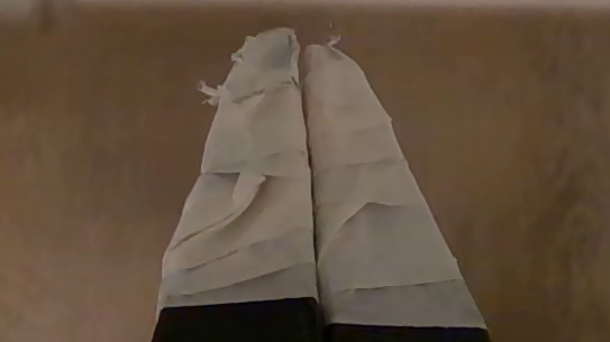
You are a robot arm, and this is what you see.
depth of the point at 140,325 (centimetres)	77.3
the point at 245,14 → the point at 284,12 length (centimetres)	4.3
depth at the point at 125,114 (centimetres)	76.3
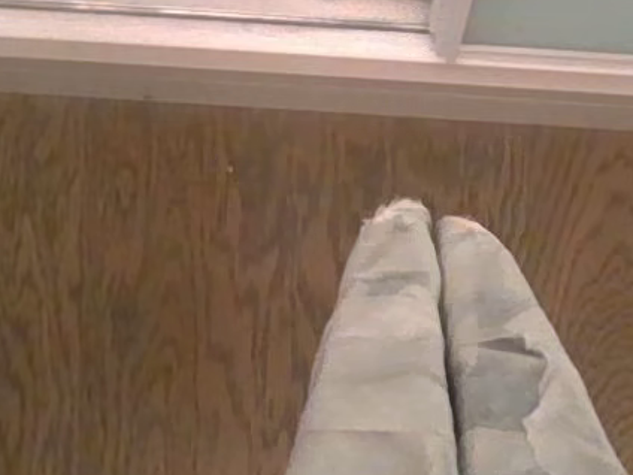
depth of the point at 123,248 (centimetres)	68.4
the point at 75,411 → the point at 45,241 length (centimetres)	12.4
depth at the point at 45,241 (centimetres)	68.5
